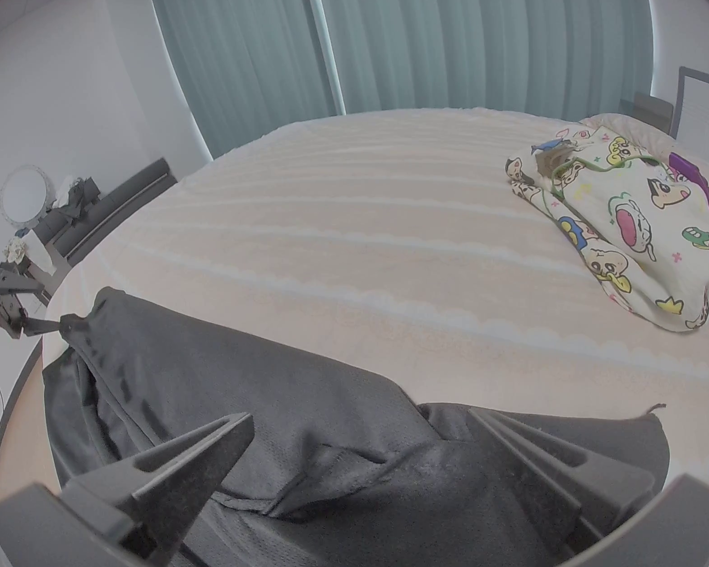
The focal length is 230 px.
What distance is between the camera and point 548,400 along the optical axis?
0.321 feet

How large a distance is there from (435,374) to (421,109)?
110.3cm

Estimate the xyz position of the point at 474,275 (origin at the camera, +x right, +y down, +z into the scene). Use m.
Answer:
(0.094, -0.007, 0.171)

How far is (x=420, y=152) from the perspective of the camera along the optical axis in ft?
1.316

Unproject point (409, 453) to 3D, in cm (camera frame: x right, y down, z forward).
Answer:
(2.6, 7.9, 9.2)

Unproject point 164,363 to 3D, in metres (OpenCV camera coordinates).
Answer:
(-0.161, 0.065, 0.156)

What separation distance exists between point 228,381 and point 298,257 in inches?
5.24

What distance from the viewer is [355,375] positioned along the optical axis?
129mm

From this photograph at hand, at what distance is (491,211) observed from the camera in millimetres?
228

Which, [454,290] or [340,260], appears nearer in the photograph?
[454,290]

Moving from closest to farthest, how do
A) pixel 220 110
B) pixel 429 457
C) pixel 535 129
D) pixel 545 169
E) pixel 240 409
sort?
pixel 429 457 → pixel 240 409 → pixel 545 169 → pixel 535 129 → pixel 220 110

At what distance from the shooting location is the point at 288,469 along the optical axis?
97mm

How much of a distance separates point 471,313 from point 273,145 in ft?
2.967

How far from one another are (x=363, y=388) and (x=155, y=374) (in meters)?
0.176

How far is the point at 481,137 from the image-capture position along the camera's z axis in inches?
17.60

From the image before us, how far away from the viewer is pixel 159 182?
1.619 metres

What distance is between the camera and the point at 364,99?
1.234 metres

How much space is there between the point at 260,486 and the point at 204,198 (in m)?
0.591

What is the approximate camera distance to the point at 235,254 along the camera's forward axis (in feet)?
0.852

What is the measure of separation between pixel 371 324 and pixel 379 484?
0.097 m

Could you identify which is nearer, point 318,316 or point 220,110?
point 318,316

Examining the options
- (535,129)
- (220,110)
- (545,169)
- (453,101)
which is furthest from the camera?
(220,110)

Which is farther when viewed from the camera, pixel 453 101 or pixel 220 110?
pixel 220 110
